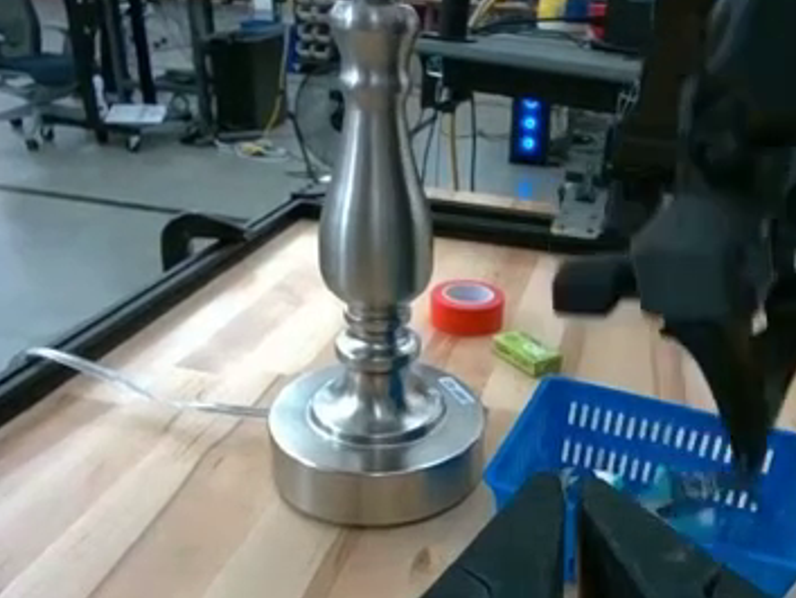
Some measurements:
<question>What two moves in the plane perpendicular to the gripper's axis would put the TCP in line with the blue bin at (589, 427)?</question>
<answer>The gripper should go 4.0 cm to the right and 12.0 cm down.</answer>
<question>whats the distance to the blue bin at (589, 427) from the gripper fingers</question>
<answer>Around 32.7 cm, I'd say.</answer>
